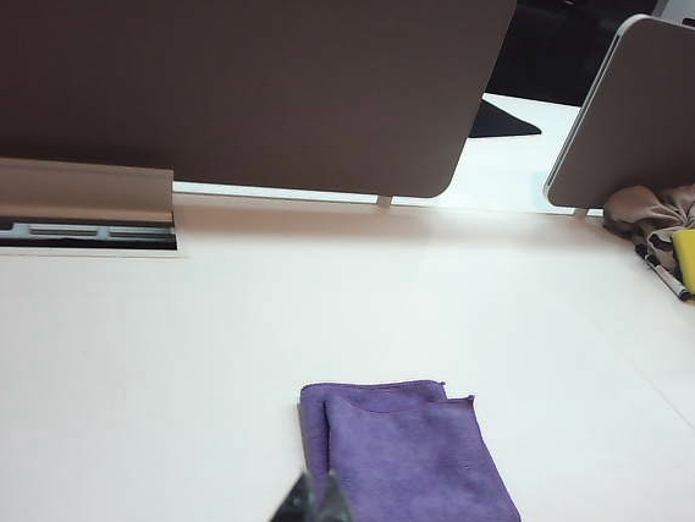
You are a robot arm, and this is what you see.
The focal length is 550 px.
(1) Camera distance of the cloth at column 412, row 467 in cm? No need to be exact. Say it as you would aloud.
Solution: forty-five centimetres
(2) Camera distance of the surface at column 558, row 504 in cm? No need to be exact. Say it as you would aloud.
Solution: forty-seven centimetres
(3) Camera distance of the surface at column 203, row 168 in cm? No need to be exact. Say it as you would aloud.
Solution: seventy-four centimetres
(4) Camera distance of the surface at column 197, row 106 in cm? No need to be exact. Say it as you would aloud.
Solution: sixty-nine centimetres
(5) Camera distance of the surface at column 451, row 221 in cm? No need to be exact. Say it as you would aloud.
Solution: eighty-eight centimetres
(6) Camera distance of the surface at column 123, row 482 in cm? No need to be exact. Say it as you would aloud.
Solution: forty centimetres
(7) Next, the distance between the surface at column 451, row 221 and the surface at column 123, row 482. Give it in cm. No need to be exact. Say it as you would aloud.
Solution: sixty-two centimetres
